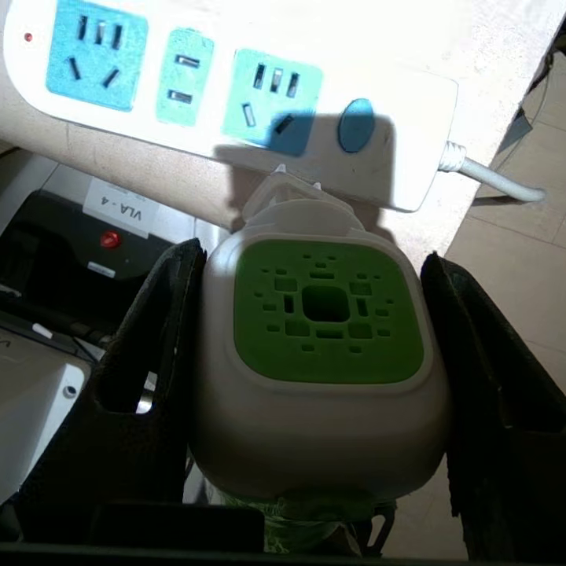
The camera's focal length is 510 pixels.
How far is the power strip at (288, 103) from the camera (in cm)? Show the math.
Real size ≈ 16.9 cm
Edges: (5, 27), (444, 146)
Size in pixels = √((444 − 5)² + (146 − 27)²) = 455 px
Distance from the camera = focal length × real size / size in pixels = 510 × 16.9 / 455 = 18.9 cm
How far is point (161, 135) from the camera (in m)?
0.194
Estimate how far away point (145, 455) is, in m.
0.070
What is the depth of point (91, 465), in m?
0.068
